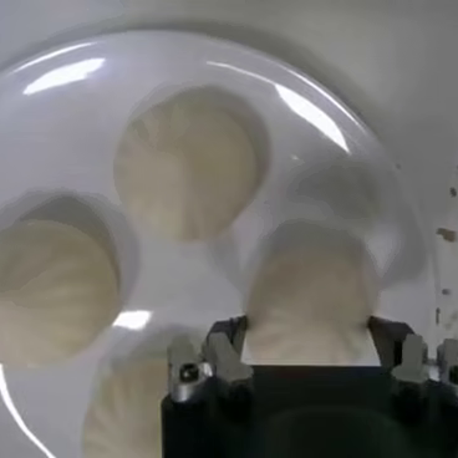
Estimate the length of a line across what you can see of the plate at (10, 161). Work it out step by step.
Actual size ≈ 17.6 cm
Edges: (59, 48), (162, 345)
Size in the image = √((162 - 59)² + (345 - 48)²) = 314 px
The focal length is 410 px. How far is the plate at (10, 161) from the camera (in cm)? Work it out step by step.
Distance from the camera = focal length × actual size / size in the image = 410 × 17.6 / 314 = 23.0 cm
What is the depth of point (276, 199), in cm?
25.2
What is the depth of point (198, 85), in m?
0.23
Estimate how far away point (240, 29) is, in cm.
25.7
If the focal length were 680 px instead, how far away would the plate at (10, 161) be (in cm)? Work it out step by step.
Distance from the camera = focal length × actual size / size in the image = 680 × 17.6 / 314 = 38.1 cm
